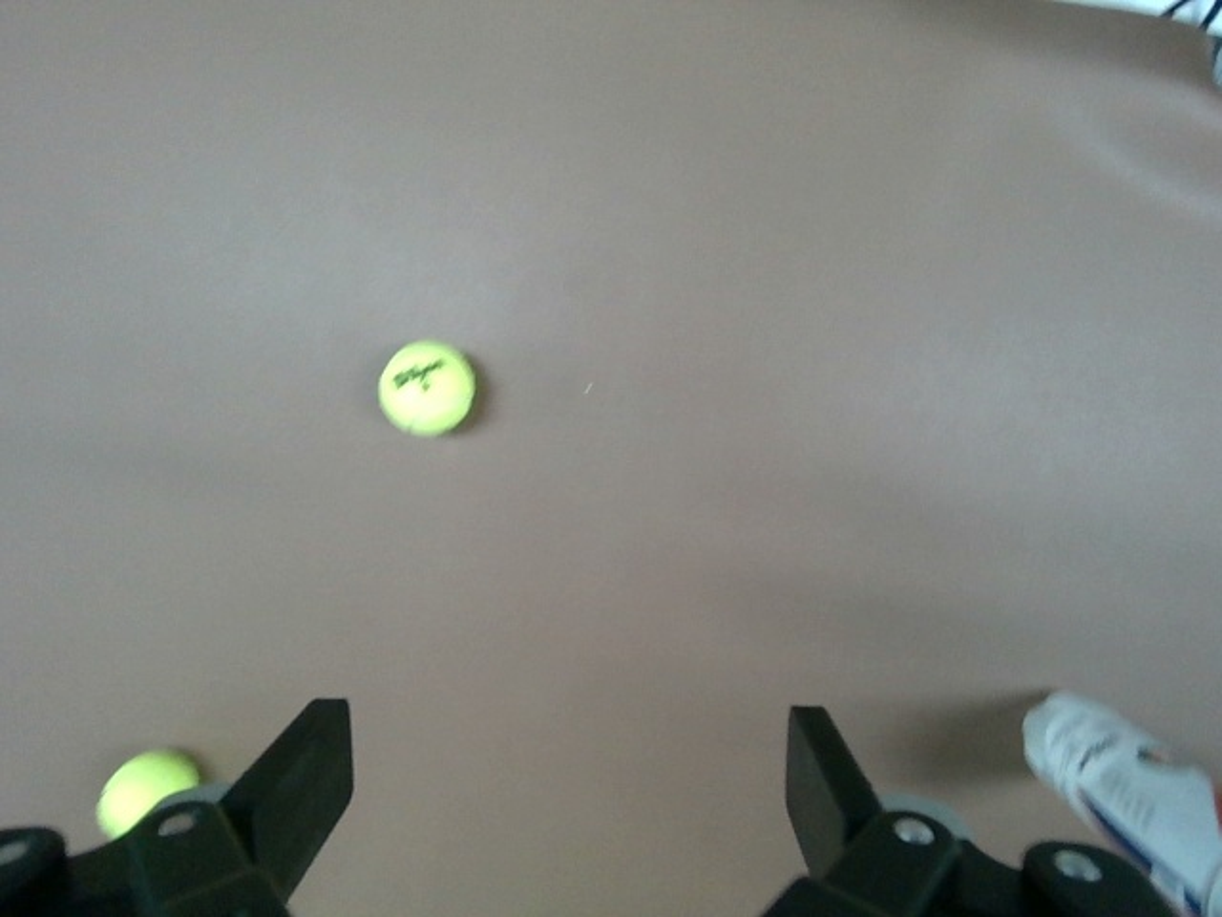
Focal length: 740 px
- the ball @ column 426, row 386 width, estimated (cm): 6.7
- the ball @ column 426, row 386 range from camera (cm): 53.9
